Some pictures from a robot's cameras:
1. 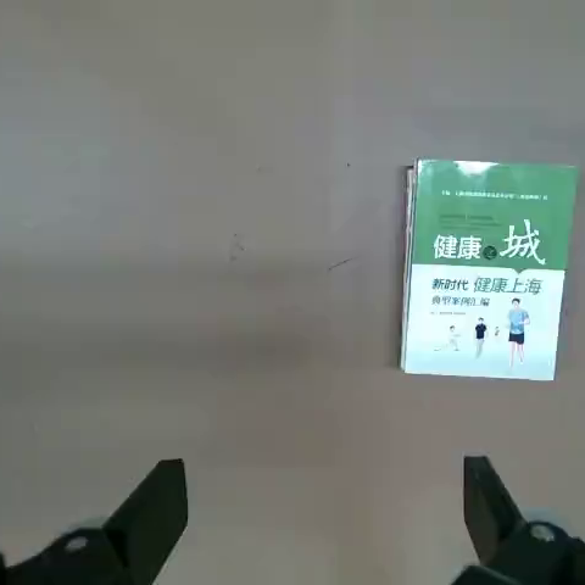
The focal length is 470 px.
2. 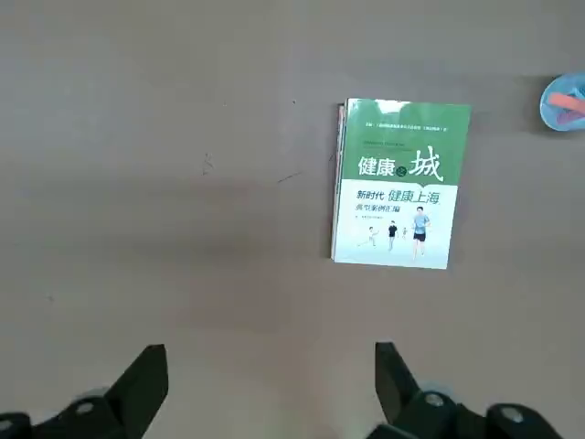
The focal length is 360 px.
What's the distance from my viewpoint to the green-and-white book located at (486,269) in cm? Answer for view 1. 52.4 centimeters
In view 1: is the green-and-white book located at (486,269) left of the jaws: no
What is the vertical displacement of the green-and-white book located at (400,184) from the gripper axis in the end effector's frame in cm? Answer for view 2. up: 6.6 centimeters
